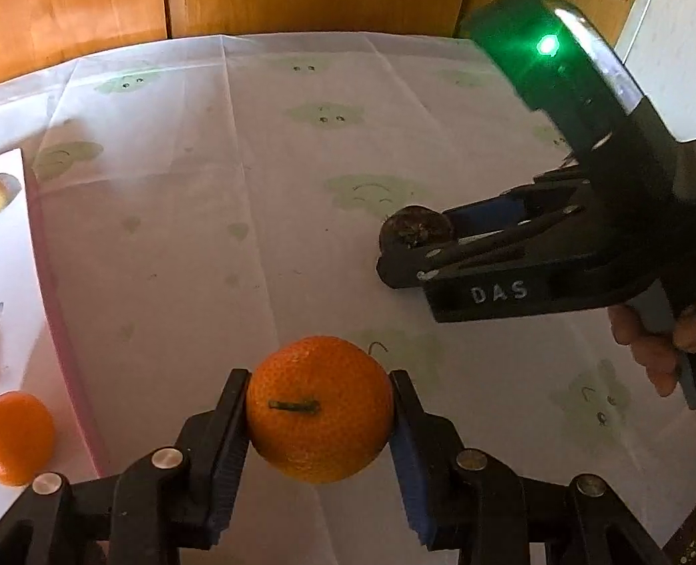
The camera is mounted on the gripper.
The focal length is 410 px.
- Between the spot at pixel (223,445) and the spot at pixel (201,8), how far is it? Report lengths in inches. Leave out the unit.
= 18.6
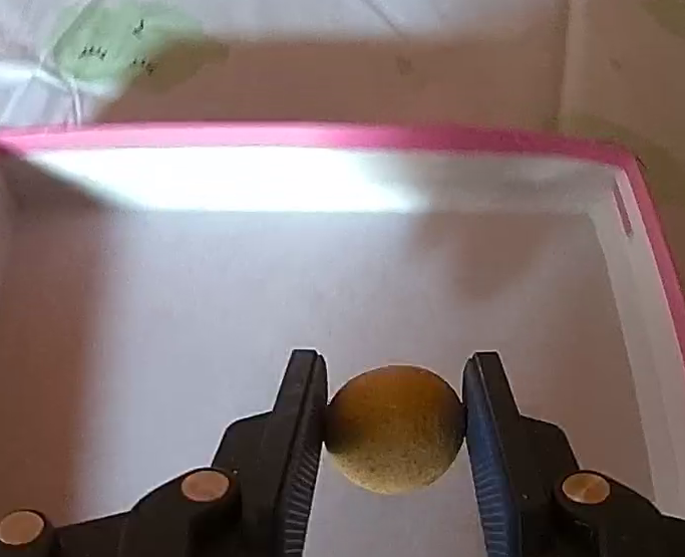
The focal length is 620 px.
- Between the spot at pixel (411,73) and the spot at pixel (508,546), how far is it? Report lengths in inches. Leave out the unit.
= 6.7
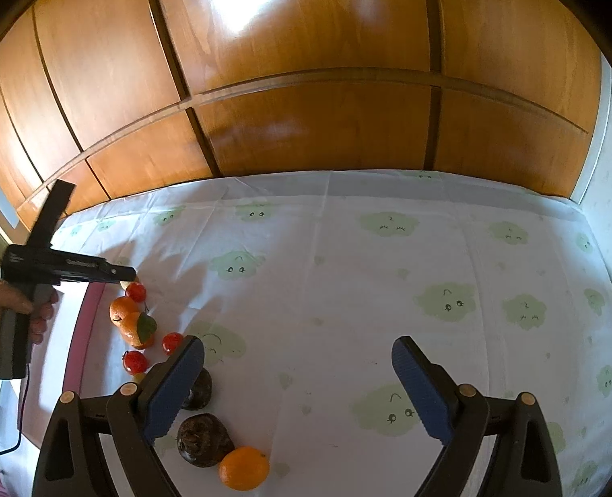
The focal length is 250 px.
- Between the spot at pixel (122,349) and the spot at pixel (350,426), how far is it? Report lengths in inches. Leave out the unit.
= 10.3
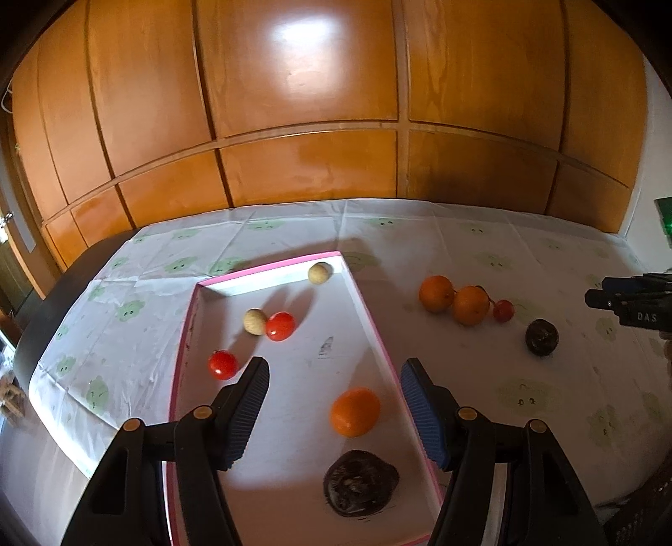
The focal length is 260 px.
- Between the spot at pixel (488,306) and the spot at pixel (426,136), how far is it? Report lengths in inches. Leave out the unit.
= 14.0
